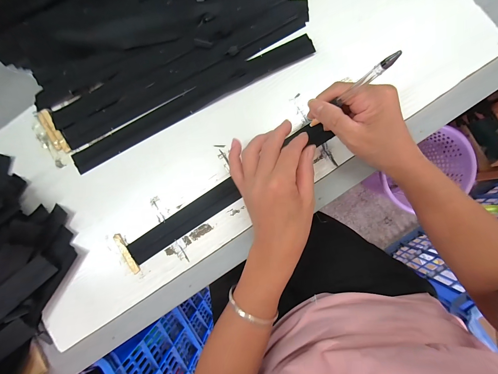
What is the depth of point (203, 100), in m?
0.32
